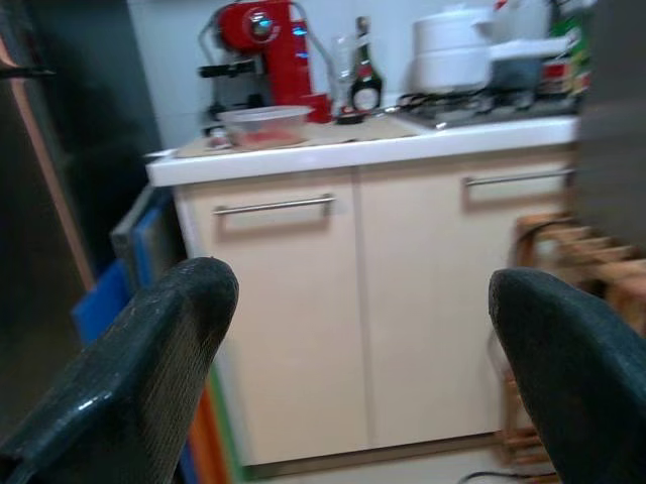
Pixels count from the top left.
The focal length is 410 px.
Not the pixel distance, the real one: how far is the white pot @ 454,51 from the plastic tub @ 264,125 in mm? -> about 516 millimeters
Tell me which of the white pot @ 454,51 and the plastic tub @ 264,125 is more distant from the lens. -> the white pot
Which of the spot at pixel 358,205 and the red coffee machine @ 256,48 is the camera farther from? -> the red coffee machine @ 256,48
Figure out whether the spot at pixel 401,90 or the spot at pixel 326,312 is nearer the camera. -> the spot at pixel 326,312
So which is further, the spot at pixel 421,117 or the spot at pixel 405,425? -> the spot at pixel 405,425
